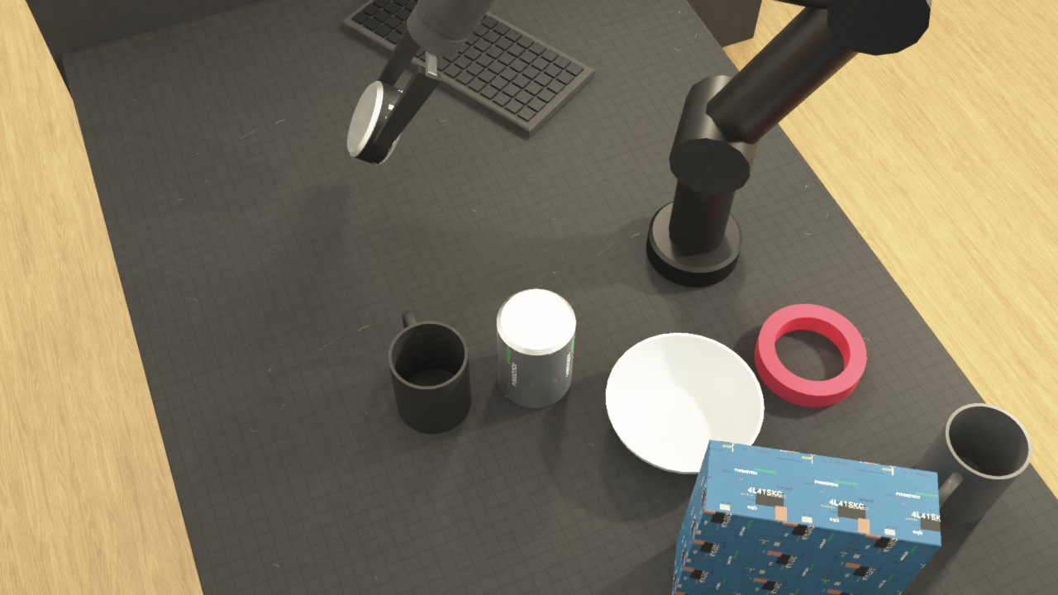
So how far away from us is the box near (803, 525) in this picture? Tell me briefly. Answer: Estimated at 0.80m.
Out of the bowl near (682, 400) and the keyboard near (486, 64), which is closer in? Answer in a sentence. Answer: The nearer one is the bowl.
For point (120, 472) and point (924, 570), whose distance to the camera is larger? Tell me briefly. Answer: Point (120, 472), I'd say.
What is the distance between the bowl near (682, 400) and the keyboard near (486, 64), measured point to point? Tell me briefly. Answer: Close to 0.50m.
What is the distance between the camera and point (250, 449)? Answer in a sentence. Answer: I'd estimate 1.06m.
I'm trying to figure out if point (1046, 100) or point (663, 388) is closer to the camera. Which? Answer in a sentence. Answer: Point (663, 388) is nearer.
